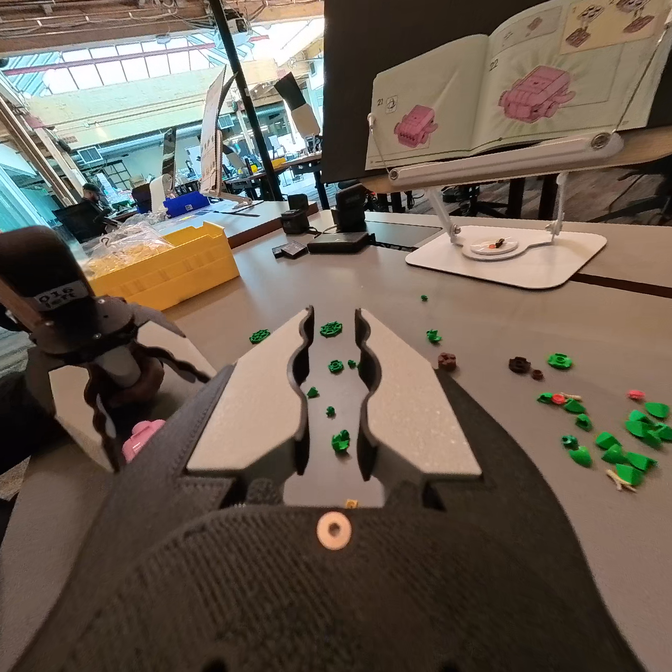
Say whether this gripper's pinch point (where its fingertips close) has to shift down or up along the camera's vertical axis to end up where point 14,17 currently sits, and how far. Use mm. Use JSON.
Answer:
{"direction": "up", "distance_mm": 4203}

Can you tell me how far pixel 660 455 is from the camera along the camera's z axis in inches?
6.64

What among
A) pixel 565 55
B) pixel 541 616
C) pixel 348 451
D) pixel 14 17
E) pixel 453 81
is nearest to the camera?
pixel 541 616

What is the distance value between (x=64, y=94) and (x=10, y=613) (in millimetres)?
7645

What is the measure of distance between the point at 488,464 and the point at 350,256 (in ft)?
1.730

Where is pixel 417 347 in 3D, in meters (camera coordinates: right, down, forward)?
(0.086, 0.012, 0.298)

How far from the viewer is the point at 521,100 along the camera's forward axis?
26.1 cm

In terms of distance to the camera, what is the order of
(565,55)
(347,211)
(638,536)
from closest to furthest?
(638,536) < (565,55) < (347,211)

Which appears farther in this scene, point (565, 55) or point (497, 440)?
point (565, 55)

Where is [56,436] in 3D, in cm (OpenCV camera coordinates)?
(-32.6, 11.7, 32.9)

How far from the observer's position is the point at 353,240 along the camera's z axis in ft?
1.831

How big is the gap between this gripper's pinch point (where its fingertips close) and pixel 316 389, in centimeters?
15.1

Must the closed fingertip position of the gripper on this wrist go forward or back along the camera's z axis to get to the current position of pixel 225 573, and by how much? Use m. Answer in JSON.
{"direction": "back", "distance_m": 0.108}

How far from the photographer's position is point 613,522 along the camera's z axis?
0.492 feet

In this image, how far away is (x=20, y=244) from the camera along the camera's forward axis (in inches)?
7.57

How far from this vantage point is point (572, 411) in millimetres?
201

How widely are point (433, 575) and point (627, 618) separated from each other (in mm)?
162

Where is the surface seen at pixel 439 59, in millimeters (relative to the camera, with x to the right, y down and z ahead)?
(110, -293, 299)

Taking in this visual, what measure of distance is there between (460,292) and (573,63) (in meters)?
0.220

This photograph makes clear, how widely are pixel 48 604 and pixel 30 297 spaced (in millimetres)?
217

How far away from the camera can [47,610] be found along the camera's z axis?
7.26 inches

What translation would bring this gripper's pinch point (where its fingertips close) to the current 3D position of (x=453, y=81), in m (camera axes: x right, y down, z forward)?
(0.123, -0.253, 0.143)

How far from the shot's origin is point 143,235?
2.154 feet

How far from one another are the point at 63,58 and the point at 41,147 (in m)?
1.424

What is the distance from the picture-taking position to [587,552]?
0.470 ft

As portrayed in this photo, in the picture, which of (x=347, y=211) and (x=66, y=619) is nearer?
(x=66, y=619)

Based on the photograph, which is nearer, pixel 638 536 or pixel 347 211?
pixel 638 536
